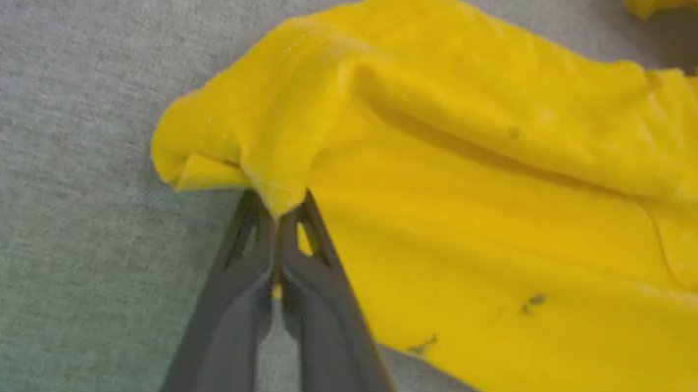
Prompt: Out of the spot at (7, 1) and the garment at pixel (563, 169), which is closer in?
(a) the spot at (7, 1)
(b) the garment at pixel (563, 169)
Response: (a)

